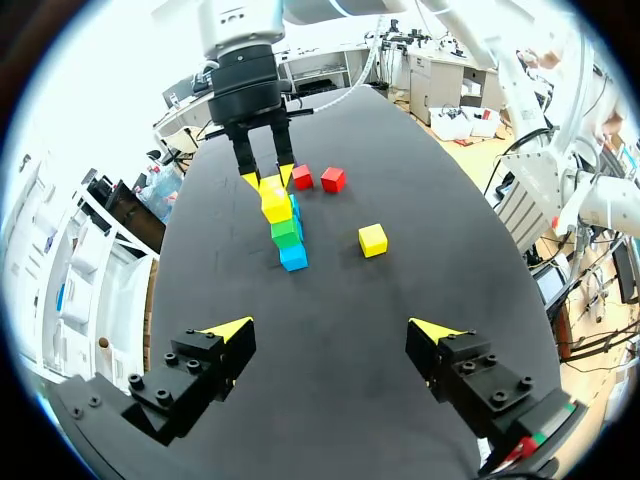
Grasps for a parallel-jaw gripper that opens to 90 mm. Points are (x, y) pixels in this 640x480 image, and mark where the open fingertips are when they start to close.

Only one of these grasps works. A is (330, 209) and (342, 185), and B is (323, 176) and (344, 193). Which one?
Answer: B

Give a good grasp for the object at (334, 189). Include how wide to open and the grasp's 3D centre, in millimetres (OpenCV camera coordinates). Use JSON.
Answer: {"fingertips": [[320, 189], [348, 179]], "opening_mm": 54, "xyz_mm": [8, -107, 364]}

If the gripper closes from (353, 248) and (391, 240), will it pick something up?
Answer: Yes

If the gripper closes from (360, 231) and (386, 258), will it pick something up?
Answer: Yes

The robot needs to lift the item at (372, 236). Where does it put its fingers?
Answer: [[354, 249], [390, 239]]

